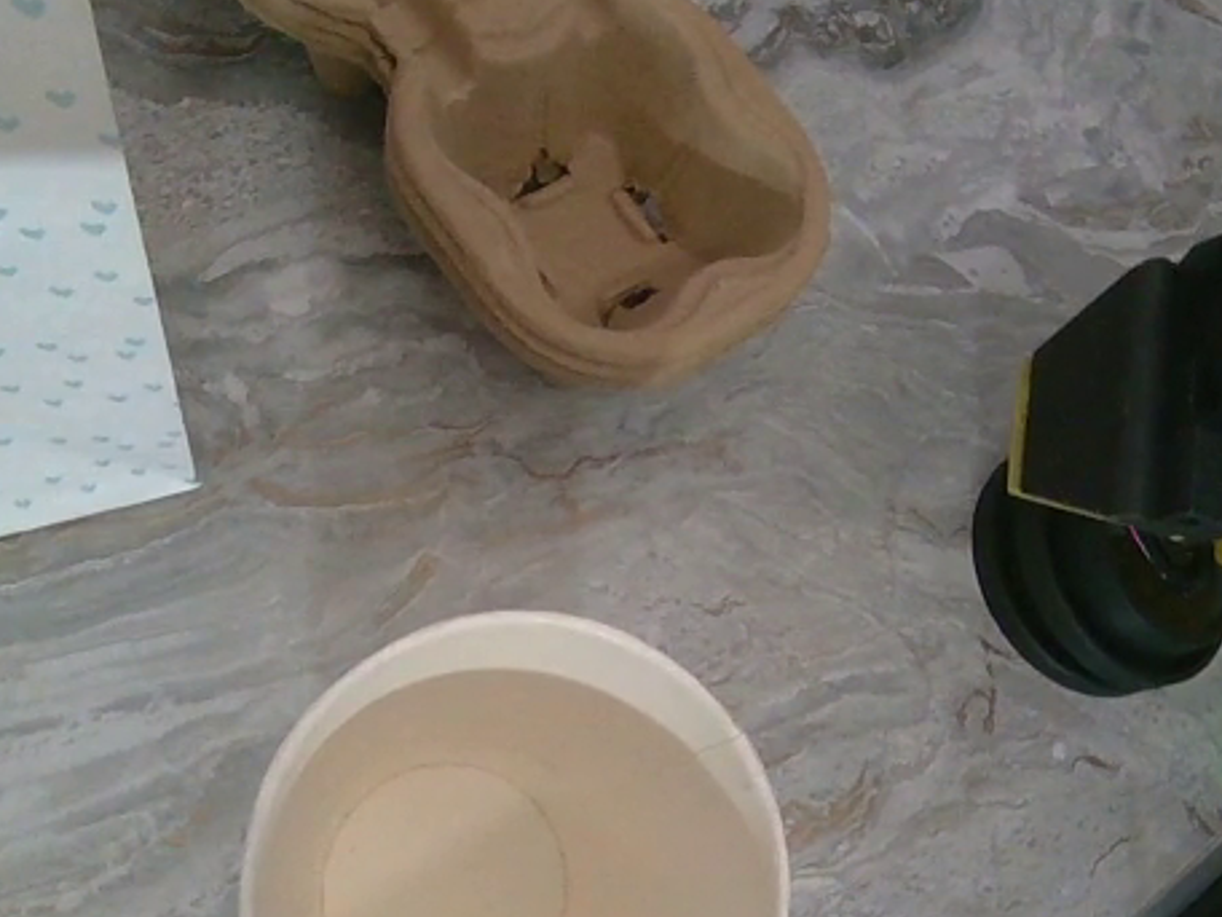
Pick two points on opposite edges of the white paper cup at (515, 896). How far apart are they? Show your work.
Actual size: about 8.6 cm
Edge pixels: (242, 896), (786, 896)
Size in the image = 786 - 242 = 544 px
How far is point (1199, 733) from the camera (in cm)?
35.0
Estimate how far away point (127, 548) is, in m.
0.265
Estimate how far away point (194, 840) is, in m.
0.254
